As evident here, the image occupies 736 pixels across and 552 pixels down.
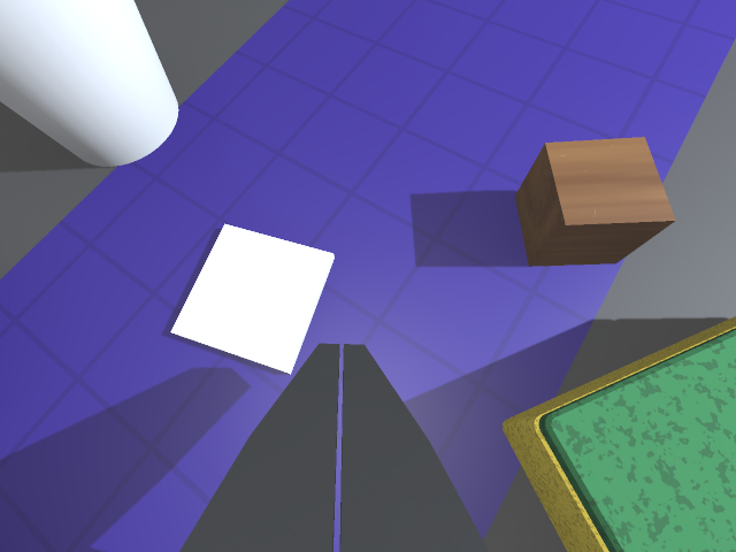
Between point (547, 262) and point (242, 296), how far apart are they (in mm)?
113

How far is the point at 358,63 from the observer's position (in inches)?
7.54

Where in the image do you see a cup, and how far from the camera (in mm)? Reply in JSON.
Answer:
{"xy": [54, 67], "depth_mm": 122}

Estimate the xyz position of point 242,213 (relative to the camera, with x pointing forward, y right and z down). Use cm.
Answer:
(16.1, -5.4, -2.6)

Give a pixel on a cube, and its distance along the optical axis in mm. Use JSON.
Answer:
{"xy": [591, 201], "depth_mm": 123}

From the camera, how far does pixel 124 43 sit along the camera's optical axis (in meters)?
0.136

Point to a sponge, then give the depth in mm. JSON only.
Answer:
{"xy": [695, 442], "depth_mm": 92}

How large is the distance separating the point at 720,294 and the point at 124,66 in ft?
0.753

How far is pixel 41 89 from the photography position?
12.6 cm

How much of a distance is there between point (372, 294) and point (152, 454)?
0.093 m

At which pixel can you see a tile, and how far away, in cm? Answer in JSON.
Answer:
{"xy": [255, 297], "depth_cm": 14.3}

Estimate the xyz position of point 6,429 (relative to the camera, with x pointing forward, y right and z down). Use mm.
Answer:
(130, -129, 55)

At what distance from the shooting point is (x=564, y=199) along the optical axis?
0.124 metres

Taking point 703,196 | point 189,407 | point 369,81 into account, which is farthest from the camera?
point 369,81

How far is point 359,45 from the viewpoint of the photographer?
19.6 cm

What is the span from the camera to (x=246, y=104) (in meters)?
0.184

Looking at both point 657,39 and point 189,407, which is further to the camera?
point 657,39

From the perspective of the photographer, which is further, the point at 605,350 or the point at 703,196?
the point at 703,196

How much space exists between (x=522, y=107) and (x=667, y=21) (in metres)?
0.088

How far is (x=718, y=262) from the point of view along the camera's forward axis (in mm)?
149

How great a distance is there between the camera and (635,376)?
0.323 ft
